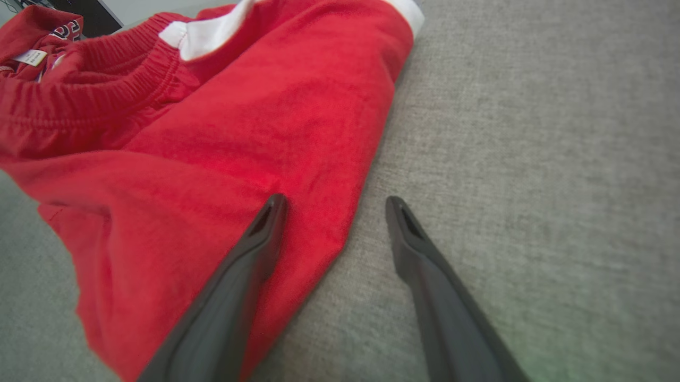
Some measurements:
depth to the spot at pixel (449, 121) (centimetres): 10.3
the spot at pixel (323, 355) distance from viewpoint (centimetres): 7.7
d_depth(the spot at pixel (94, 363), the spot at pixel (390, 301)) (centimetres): 2.0
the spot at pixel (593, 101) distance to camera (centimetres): 9.1
